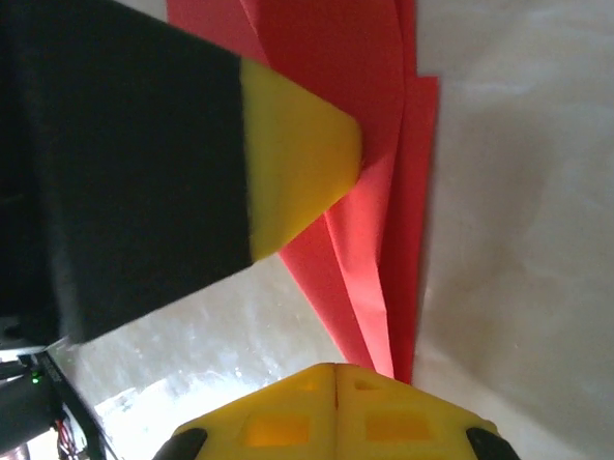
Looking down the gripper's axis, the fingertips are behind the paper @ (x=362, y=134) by 29 mm.
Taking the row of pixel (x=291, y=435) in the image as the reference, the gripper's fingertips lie above it.
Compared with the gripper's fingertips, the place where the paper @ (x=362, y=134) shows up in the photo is higher.
